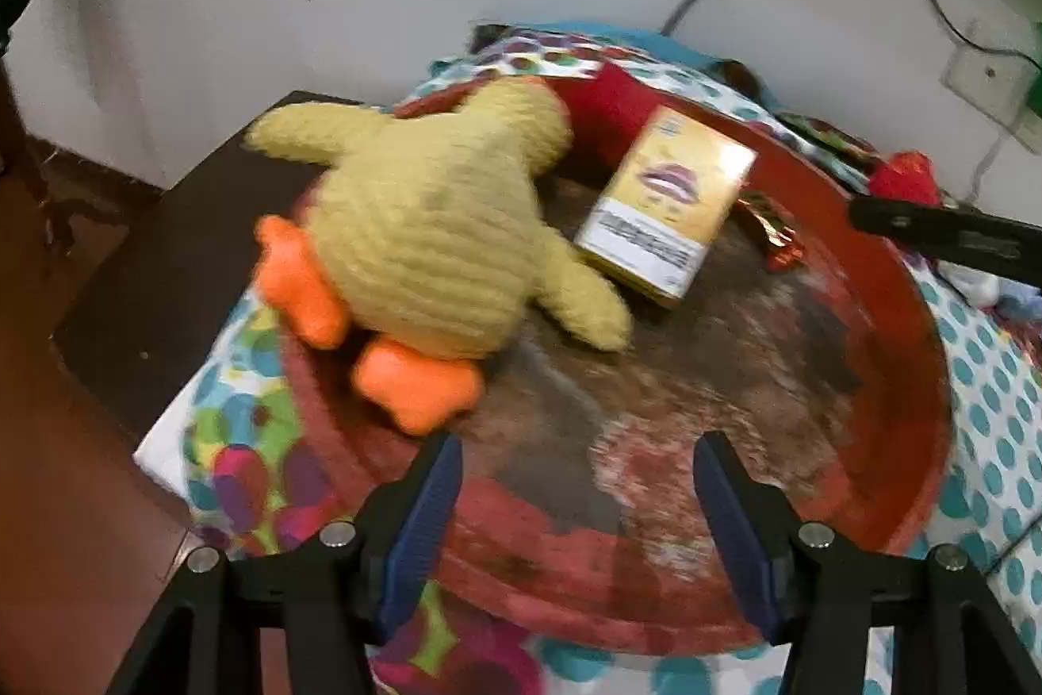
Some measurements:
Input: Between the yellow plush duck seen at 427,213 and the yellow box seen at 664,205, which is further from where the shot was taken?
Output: The yellow box sits farther back.
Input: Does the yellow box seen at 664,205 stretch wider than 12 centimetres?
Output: No.
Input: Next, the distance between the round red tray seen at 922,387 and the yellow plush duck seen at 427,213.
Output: Approximately 24.0 centimetres.
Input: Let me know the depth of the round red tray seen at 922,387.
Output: It's 20.1 centimetres away.
